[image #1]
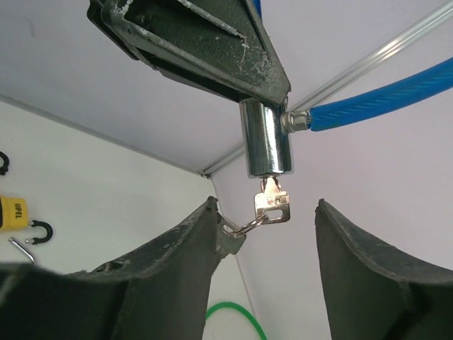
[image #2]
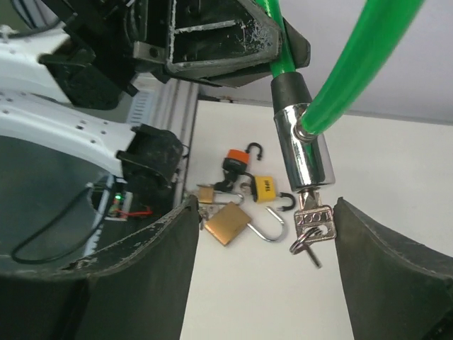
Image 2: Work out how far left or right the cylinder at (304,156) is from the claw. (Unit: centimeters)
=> right by 1.7 centimetres
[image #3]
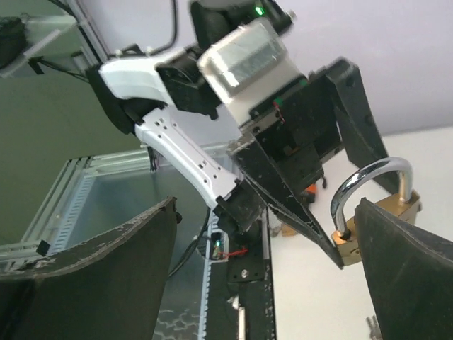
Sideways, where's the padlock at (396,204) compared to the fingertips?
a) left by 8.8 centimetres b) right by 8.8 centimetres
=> b)
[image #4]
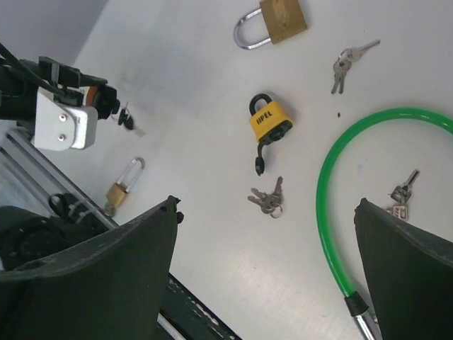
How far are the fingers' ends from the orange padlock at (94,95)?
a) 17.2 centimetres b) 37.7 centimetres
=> b)
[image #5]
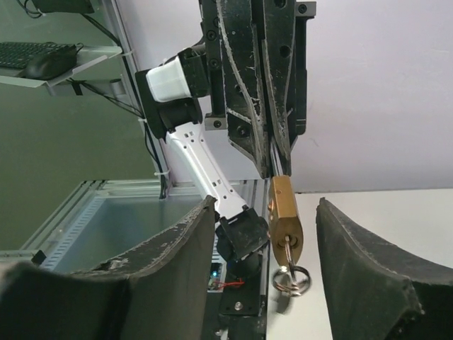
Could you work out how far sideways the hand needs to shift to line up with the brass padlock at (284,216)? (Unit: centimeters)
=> right by 0.7 centimetres
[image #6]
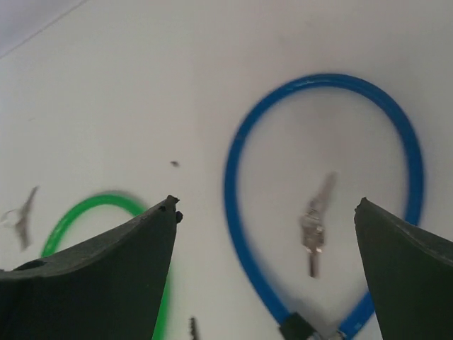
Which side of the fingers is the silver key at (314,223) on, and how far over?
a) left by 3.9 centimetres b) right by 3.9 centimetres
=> b)
